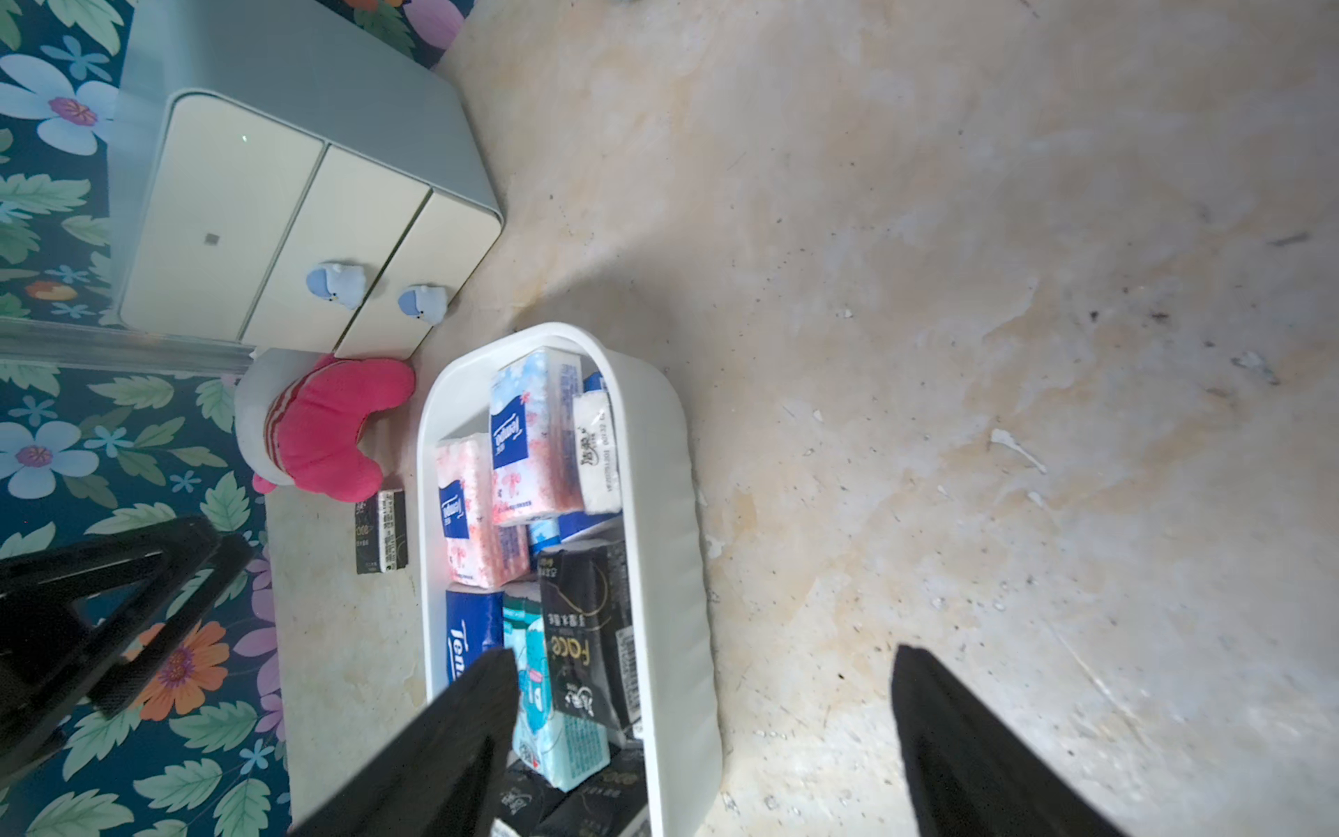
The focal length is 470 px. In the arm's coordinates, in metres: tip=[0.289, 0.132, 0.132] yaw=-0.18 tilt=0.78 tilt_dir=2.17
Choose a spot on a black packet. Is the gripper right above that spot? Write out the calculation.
Black packet: pixel (583, 570)
Going straight down, the gripper lands at: (859, 557)
Error right in the image ≈ -0.084 m
Error up in the image ≈ -0.002 m
Image right, in the arm's axes = (cos(yaw), sin(yaw)) = (cos(-0.18), sin(-0.18)) = (0.984, -0.179)
Image up, in the arm's axes = (-sin(yaw), cos(yaw)) = (0.179, 0.984)
Move = error right * image right + error up * image up = -0.084 * (0.984, -0.179) + (-0.002) * (0.179, 0.984) = (-0.083, 0.013) m
New position = tip + move = (0.289, 0.132) + (-0.083, 0.013) = (0.206, 0.145) m
Distance to move = sqrt((-0.083)^2 + 0.013^2) = 0.084 m
Lined up (within 0.02 m)? 0.084 >= 0.02, so no
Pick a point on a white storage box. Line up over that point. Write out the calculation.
White storage box: pixel (681, 730)
Going straight down, the gripper lands at: (859, 557)
Error right in the image ≈ -0.061 m
Error up in the image ≈ -0.066 m
Image right, in the arm's axes = (cos(yaw), sin(yaw)) = (cos(-0.18), sin(-0.18)) = (0.984, -0.179)
Image up, in the arm's axes = (-sin(yaw), cos(yaw)) = (0.179, 0.984)
Move = error right * image right + error up * image up = -0.061 * (0.984, -0.179) + (-0.066) * (0.179, 0.984) = (-0.072, -0.054) m
New position = tip + move = (0.289, 0.132) + (-0.072, -0.054) = (0.217, 0.078) m
Distance to move = sqrt((-0.072)^2 + (-0.054)^2) = 0.090 m
Lined up before the move (within 0.02 m)? 0.090 >= 0.02, so no
